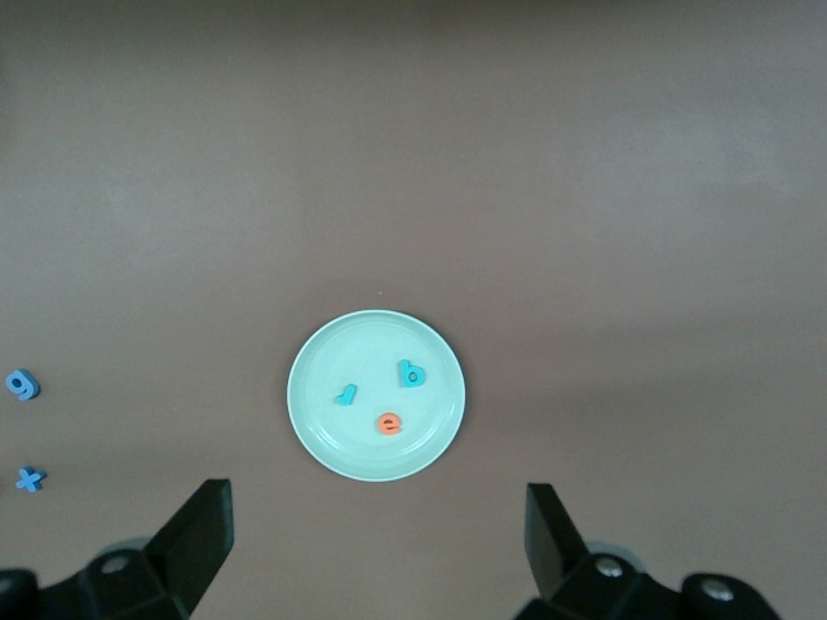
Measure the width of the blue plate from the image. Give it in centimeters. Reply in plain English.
The blue plate has a width of 19.8 cm.
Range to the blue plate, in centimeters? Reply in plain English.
In camera coordinates, the blue plate has a depth of 58.0 cm.
